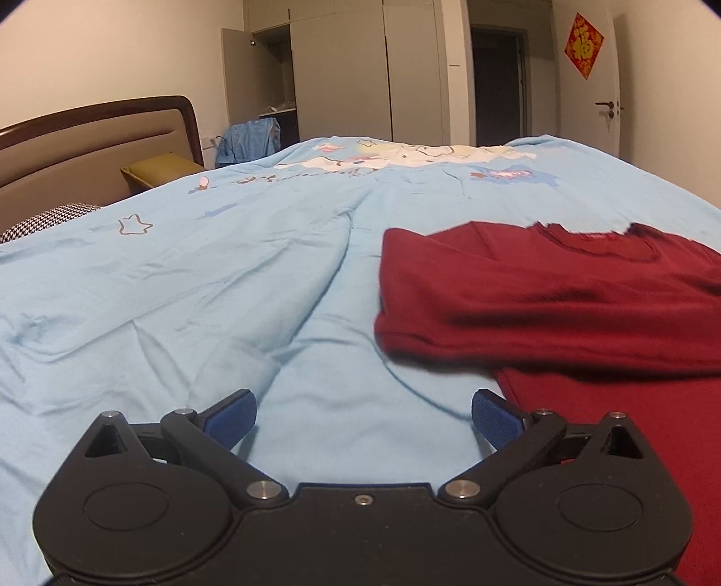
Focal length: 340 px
Which of the two, pixel column 243, row 158 or pixel column 489, row 128, is further from the camera? -> pixel column 489, row 128
Which of the two, pixel column 223, row 459 or pixel column 244, row 60, is further from the camera? -> pixel column 244, row 60
Which of the two, pixel column 435, row 521 or pixel column 169, row 438, is further from the camera? -> pixel column 169, row 438
Could you estimate how far pixel column 114, row 395 is from the camera? Measure in centimeters. -> 15.8 cm
